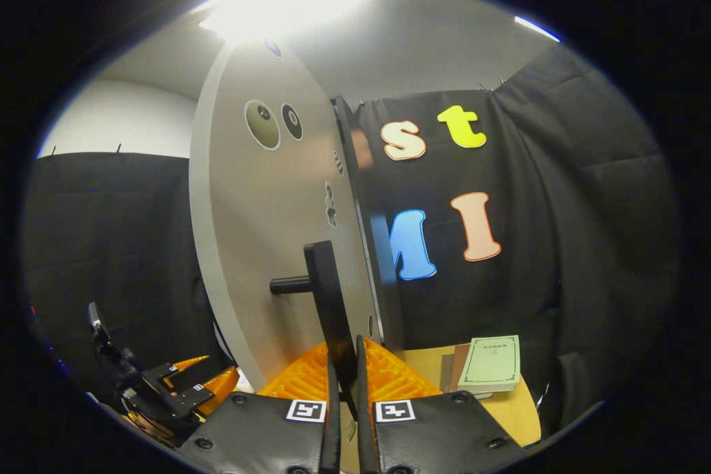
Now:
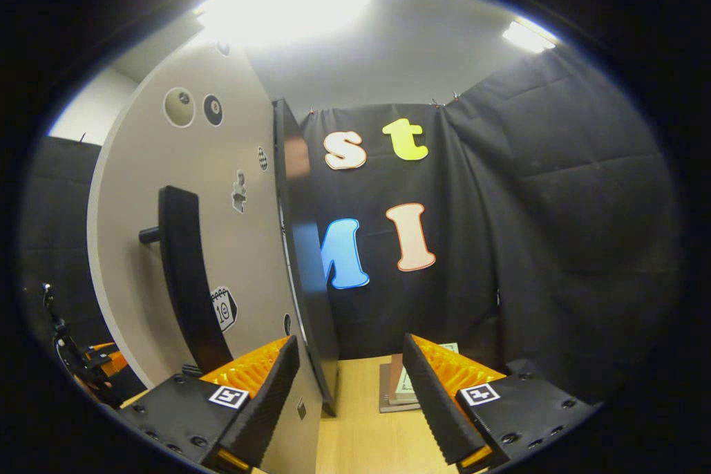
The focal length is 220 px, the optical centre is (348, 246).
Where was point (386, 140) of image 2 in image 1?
[443, 128]
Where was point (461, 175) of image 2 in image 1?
[521, 163]
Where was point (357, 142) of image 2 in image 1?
[414, 132]
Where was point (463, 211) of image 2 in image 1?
[525, 199]
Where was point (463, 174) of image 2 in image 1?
[522, 161]
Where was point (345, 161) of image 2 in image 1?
[405, 151]
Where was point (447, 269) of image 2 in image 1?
[511, 259]
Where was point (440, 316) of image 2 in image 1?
[504, 307]
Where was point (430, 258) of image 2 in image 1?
[496, 248]
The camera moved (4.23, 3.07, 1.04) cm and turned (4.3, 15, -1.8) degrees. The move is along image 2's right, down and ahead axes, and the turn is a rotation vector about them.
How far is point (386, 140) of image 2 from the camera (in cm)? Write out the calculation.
Match in image 1: (443, 128)
Lens distortion: too large to triangulate
Depth ≈ 90.8 cm
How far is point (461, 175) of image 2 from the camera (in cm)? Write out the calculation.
Match in image 1: (521, 163)
Lens distortion: too large to triangulate
Depth ≈ 82.0 cm
